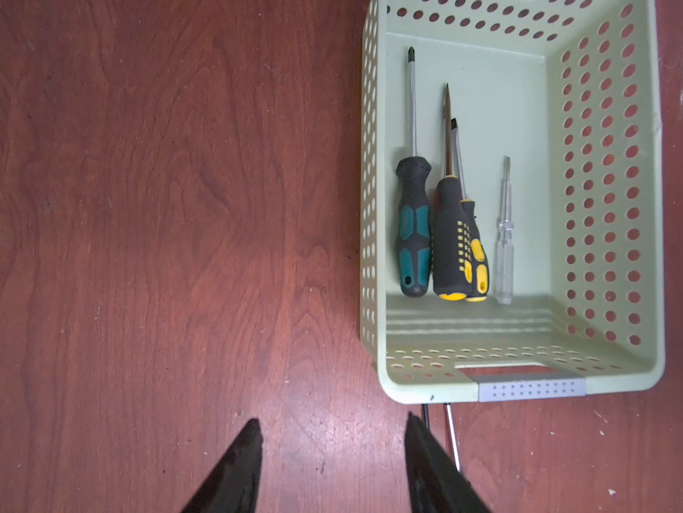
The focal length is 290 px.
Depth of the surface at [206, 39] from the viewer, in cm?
~24.6 cm
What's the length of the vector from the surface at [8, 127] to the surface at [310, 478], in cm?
~35.4 cm
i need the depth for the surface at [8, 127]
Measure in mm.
~218 mm
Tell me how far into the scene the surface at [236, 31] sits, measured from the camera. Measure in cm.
~25.0 cm
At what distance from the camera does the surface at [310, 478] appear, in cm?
~24.0 cm
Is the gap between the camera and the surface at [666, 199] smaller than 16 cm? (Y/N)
N
